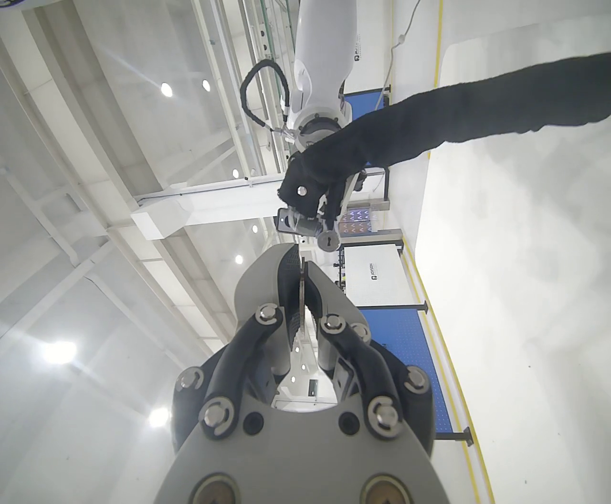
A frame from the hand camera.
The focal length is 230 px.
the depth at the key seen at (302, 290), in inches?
4.6 inches.
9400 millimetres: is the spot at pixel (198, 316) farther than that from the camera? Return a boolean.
False
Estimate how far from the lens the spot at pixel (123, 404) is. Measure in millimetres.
3384 millimetres.
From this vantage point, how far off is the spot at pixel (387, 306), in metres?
3.052 metres.
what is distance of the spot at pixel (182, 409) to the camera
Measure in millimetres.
66 millimetres.
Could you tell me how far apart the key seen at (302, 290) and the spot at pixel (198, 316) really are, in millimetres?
5477 millimetres.
